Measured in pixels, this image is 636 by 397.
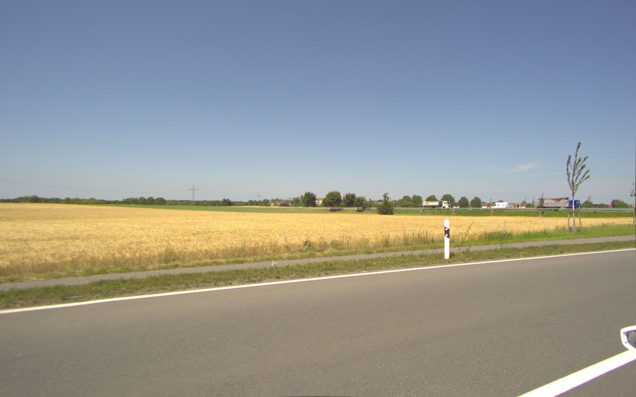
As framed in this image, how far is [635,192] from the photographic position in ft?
92.2

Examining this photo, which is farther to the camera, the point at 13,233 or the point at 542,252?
the point at 13,233

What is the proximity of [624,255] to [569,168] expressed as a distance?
711 inches

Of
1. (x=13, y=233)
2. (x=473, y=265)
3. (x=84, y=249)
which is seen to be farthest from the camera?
(x=13, y=233)

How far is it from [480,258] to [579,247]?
16.5 feet

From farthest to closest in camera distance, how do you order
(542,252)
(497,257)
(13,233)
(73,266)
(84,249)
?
(13,233), (84,249), (73,266), (542,252), (497,257)

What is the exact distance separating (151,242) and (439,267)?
446 inches

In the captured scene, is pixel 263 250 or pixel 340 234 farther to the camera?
pixel 340 234

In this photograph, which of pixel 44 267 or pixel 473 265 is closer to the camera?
pixel 473 265

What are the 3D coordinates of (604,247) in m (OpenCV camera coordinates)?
(9.53, 1.50, 10.94)

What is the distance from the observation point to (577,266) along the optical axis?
300 inches

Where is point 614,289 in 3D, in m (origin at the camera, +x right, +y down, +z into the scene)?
(5.08, 1.48, 5.63)

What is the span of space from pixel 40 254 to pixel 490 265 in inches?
533

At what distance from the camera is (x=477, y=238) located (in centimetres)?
1840

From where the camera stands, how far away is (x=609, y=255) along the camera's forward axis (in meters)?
9.24

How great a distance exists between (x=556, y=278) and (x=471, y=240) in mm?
12076

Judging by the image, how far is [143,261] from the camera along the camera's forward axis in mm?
11665

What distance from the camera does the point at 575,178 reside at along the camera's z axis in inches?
940

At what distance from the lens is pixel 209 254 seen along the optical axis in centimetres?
1315

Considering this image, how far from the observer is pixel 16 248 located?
1147cm

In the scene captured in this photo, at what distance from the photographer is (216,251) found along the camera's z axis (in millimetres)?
13294

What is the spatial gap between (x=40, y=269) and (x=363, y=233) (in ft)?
42.7

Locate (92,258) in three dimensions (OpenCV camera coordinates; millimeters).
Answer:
(-7954, 1933, 11400)
